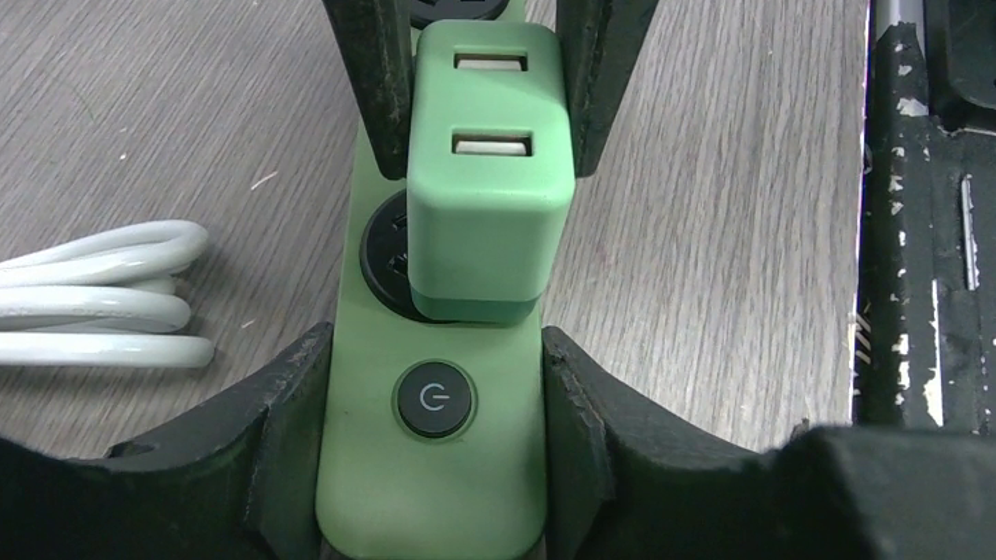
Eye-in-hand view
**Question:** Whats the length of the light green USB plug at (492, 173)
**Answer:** Approx. 5.7cm

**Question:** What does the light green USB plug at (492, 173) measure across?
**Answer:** Approx. 2.5cm

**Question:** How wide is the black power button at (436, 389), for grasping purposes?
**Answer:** Approx. 1.5cm

